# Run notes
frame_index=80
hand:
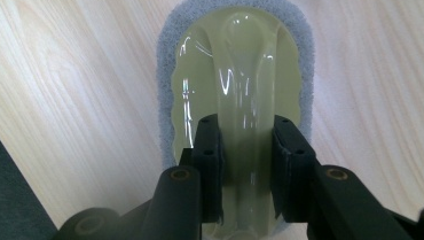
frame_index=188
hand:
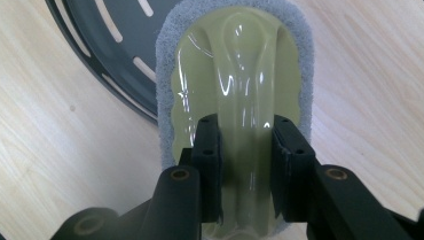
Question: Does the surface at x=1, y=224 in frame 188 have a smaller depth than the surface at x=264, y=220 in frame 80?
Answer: Nope

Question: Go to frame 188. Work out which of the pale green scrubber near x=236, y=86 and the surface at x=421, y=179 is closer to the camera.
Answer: The pale green scrubber near x=236, y=86

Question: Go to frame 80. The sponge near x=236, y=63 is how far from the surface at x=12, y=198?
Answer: 0.315 metres

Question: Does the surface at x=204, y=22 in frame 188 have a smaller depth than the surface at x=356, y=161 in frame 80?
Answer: Yep

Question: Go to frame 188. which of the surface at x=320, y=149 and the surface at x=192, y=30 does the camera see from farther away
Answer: The surface at x=320, y=149

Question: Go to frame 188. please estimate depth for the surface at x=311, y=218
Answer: 0.076 metres

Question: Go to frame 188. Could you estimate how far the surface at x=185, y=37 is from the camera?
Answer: 0.115 metres

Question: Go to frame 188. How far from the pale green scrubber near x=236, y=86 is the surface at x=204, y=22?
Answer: 0.035 metres

